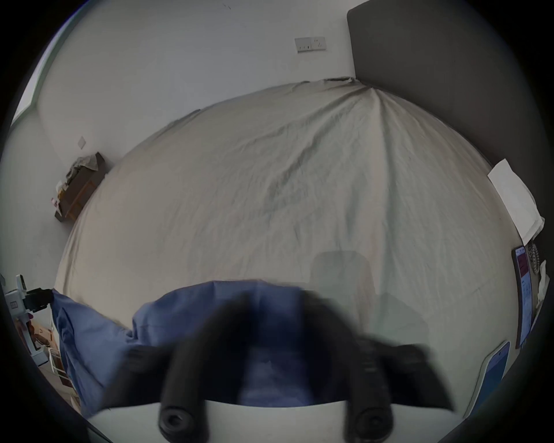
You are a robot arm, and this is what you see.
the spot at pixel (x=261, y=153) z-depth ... 264 mm
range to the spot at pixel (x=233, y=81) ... 727 mm
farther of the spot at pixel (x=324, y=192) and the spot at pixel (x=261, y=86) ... The spot at pixel (x=261, y=86)
